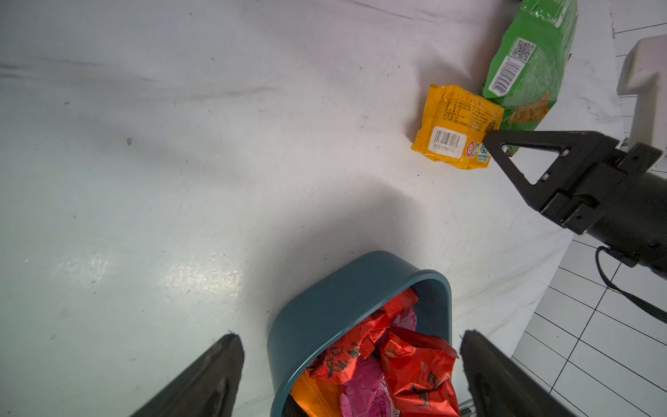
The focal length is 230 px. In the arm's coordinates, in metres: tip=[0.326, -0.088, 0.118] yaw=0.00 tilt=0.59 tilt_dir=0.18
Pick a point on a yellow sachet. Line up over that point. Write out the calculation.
Yellow sachet: at (462, 116)
Going straight down, the gripper lands at: (266, 239)
Offset right in the picture ≈ 0.164 m
Offset up in the picture ≈ 0.078 m
Picture right, in the arm's axes = (cos(yaw), sin(yaw)) = (cos(0.00), sin(0.00)) = (1.000, 0.000)
Picture up, in the arm's axes = (-sin(yaw), cos(yaw)) = (0.000, 1.000)
Move = offset right × picture right + offset up × picture up = 0.164 × (1.000, 0.000) + 0.078 × (0.000, 1.000) = (0.164, 0.078) m
Goal = tip + move = (0.326, -0.088) + (0.164, 0.078) = (0.490, -0.010) m
Distance to move = √(0.164² + 0.078²) = 0.182 m
Already lined up (within 0.02 m)? 0.182 ≥ 0.02, so no
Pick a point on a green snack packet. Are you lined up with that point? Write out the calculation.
Green snack packet: at (526, 70)
Going straight down, the gripper lands at: (266, 239)
Offset right in the picture ≈ 0.226 m
Offset up in the picture ≈ 0.113 m
Picture right, in the arm's axes = (cos(yaw), sin(yaw)) = (cos(0.00), sin(0.00)) = (1.000, 0.000)
Picture up, in the arm's axes = (-sin(yaw), cos(yaw)) = (0.000, 1.000)
Move = offset right × picture right + offset up × picture up = 0.226 × (1.000, 0.000) + 0.113 × (0.000, 1.000) = (0.226, 0.113) m
Goal = tip + move = (0.326, -0.088) + (0.226, 0.113) = (0.552, 0.025) m
Distance to move = √(0.226² + 0.113²) = 0.253 m
Lined up (within 0.02 m)? 0.253 ≥ 0.02, so no
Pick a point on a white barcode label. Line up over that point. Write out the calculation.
White barcode label: at (448, 141)
Going straight down, the gripper lands at: (266, 239)
Offset right in the picture ≈ 0.154 m
Offset up in the picture ≈ 0.059 m
Picture right, in the arm's axes = (cos(yaw), sin(yaw)) = (cos(0.00), sin(0.00)) = (1.000, 0.000)
Picture up, in the arm's axes = (-sin(yaw), cos(yaw)) = (0.000, 1.000)
Move = offset right × picture right + offset up × picture up = 0.154 × (1.000, 0.000) + 0.059 × (0.000, 1.000) = (0.154, 0.059) m
Goal = tip + move = (0.326, -0.088) + (0.154, 0.059) = (0.480, -0.029) m
Distance to move = √(0.154² + 0.059²) = 0.165 m
Already lined up (within 0.02 m)? 0.165 ≥ 0.02, so no
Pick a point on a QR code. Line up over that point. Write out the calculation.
QR code: at (524, 47)
Going straight down, the gripper lands at: (266, 239)
Offset right in the picture ≈ 0.223 m
Offset up in the picture ≈ 0.130 m
Picture right, in the arm's axes = (cos(yaw), sin(yaw)) = (cos(0.00), sin(0.00)) = (1.000, 0.000)
Picture up, in the arm's axes = (-sin(yaw), cos(yaw)) = (0.000, 1.000)
Move = offset right × picture right + offset up × picture up = 0.223 × (1.000, 0.000) + 0.130 × (0.000, 1.000) = (0.223, 0.130) m
Goal = tip + move = (0.326, -0.088) + (0.223, 0.130) = (0.549, 0.042) m
Distance to move = √(0.223² + 0.130²) = 0.258 m
Already lined up (within 0.02 m)? 0.258 ≥ 0.02, so no
